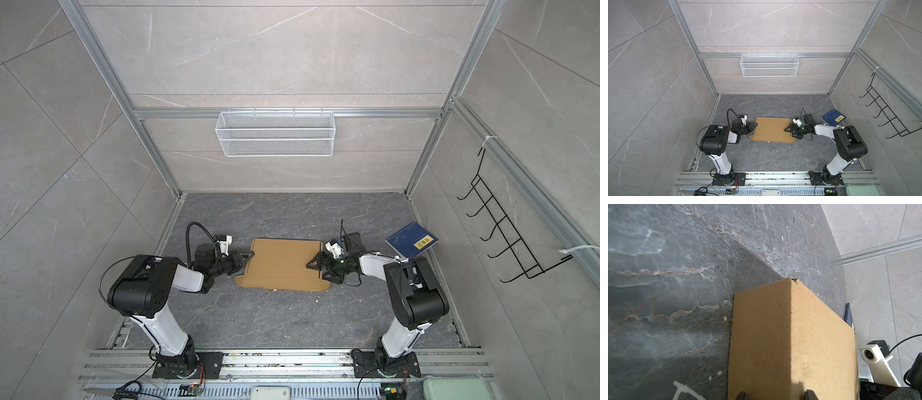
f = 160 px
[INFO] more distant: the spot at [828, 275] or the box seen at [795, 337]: the spot at [828, 275]
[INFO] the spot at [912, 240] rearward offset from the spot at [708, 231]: 53 cm
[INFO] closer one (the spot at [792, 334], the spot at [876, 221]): the spot at [792, 334]
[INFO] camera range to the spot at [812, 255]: 32 cm
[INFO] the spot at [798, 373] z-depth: 9 cm
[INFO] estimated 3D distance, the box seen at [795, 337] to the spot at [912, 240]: 87 cm
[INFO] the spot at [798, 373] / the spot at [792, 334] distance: 2 cm
